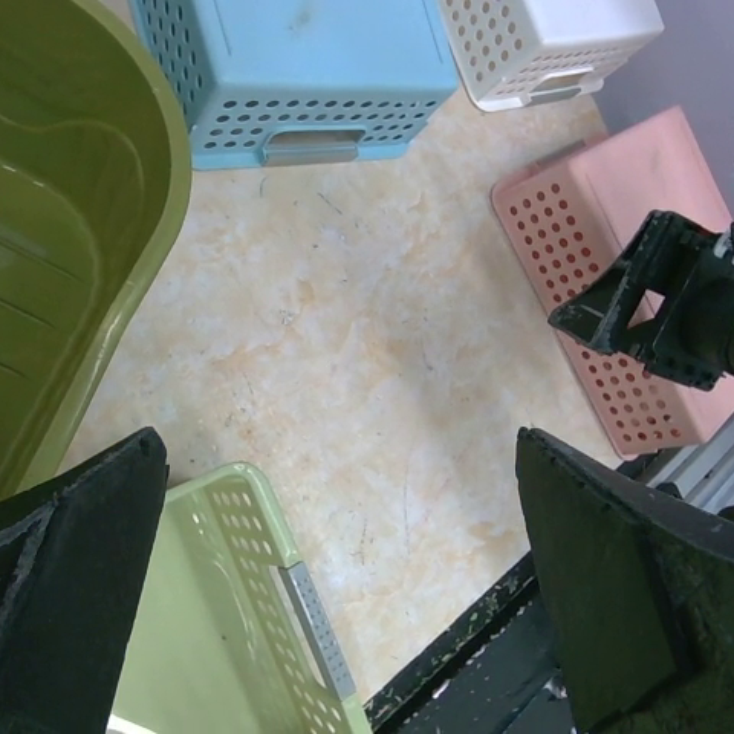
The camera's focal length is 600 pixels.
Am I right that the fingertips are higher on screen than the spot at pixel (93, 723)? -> Yes.
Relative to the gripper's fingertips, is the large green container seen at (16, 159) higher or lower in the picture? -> In the picture, the large green container seen at (16, 159) appears higher than the gripper's fingertips.
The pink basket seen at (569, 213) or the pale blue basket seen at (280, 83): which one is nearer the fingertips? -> The pale blue basket is nearest.
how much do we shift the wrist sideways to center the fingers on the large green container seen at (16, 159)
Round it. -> 7 inches left, more or less.
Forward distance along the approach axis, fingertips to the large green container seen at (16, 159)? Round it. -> Around 9 inches forward.
